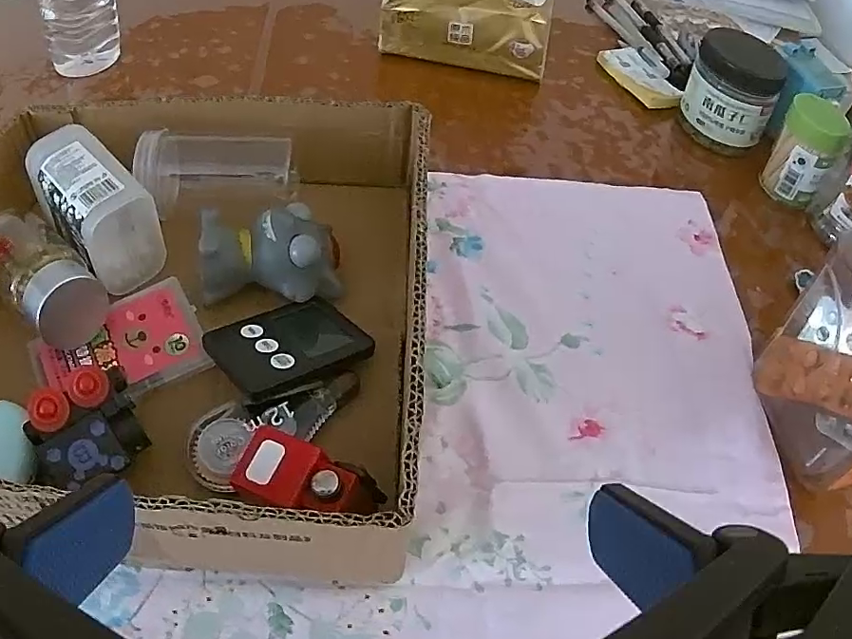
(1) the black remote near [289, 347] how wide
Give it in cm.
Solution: 6.8 cm
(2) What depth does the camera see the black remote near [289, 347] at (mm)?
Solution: 322 mm
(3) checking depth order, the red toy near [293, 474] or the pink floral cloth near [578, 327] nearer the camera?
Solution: The red toy
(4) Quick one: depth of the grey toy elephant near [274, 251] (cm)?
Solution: 34.3 cm
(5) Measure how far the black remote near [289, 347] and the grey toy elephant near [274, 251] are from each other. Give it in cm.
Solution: 5.2 cm
